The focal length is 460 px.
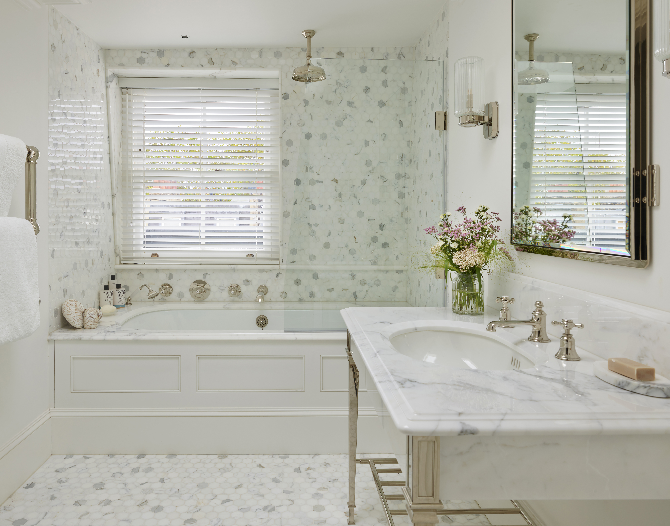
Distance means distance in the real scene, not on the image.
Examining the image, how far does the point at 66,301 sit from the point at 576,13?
2.71 m

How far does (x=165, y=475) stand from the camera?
2206 millimetres

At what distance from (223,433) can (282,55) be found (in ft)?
8.15

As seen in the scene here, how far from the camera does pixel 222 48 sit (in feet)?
10.6

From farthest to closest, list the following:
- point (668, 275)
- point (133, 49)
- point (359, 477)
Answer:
1. point (133, 49)
2. point (359, 477)
3. point (668, 275)

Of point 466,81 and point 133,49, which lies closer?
point 466,81

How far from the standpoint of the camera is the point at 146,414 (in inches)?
94.9

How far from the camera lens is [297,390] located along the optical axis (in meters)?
2.42

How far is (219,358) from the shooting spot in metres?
2.41

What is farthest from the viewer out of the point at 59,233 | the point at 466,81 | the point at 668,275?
the point at 59,233

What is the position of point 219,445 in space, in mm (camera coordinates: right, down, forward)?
(-597, 943, 2405)

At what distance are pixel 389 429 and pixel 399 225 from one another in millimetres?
1445

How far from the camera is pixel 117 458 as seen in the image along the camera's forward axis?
2379 millimetres

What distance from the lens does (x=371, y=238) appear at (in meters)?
2.34

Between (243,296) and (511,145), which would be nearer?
(511,145)

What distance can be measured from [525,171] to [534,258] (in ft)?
0.96

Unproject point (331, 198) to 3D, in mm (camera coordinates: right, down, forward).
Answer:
(-17, -323, 2311)

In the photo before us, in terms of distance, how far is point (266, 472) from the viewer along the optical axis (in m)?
2.22

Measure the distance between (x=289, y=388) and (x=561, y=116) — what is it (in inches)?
69.8

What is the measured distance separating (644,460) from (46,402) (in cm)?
262

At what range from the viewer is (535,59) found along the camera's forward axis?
147 centimetres

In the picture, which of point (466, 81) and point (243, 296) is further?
point (243, 296)

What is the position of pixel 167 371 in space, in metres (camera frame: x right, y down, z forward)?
(-0.87, 0.57, 2.42)
